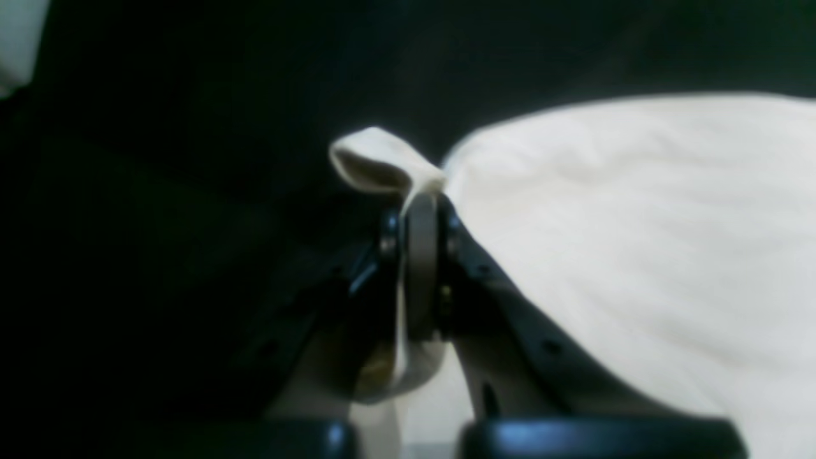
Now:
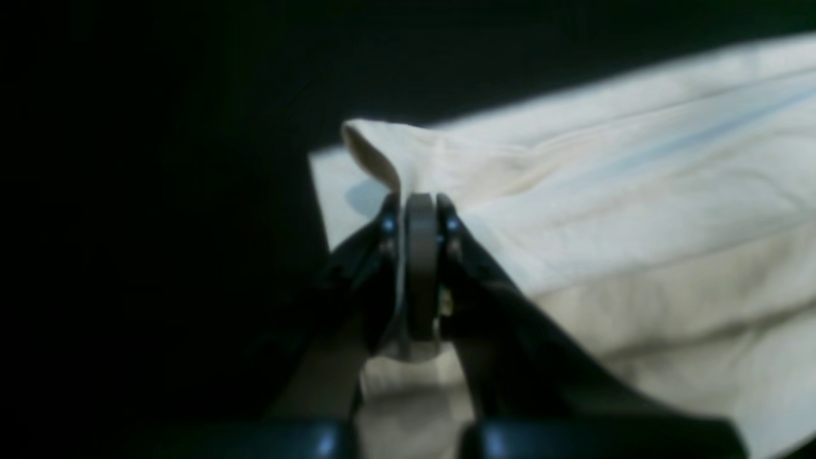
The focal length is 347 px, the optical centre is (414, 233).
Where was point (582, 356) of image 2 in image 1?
on the gripper
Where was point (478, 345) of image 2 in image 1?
on the gripper
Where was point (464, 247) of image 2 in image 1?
on the gripper
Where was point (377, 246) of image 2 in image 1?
on the gripper
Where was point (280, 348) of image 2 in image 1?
on the gripper
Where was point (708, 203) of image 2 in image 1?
out of view
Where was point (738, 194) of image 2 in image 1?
out of view
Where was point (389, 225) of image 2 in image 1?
on the gripper
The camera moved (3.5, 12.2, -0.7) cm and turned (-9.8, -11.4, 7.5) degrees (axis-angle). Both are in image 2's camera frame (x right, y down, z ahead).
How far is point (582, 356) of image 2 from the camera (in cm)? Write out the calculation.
Same point in image 1: it moves with the camera, so can't triangulate
Depth: about 6.1 cm
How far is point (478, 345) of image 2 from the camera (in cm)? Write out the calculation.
Same point in image 1: it moves with the camera, so can't triangulate
Depth: about 8.4 cm
